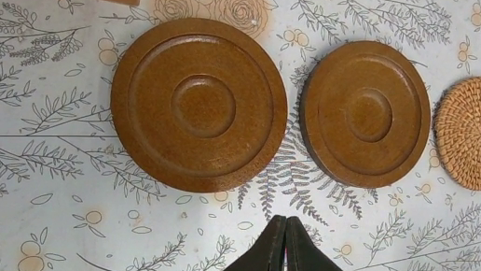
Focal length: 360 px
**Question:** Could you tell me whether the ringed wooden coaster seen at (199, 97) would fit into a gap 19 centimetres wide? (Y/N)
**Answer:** Y

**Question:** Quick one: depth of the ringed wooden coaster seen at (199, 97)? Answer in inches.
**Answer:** It's roughly 9.0 inches from the lens.

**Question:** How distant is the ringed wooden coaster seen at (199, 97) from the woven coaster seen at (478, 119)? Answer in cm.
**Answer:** Around 23.7 centimetres.

